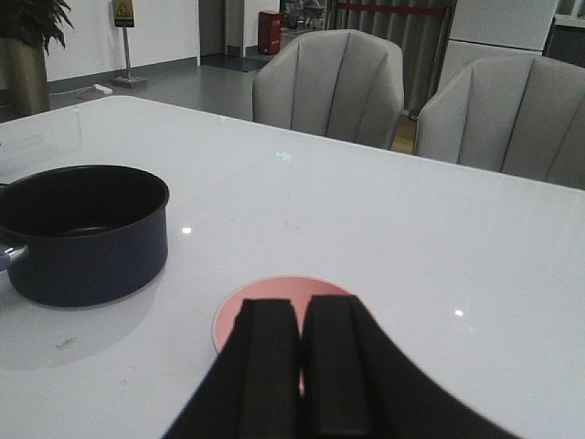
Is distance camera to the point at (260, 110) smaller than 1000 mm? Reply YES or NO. NO.
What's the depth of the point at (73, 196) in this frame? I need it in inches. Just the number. 21.2
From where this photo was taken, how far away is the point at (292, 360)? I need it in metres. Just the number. 0.091
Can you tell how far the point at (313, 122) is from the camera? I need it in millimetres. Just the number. 1482
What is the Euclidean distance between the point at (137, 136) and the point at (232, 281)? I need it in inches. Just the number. 20.2
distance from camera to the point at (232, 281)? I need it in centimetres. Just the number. 50.4
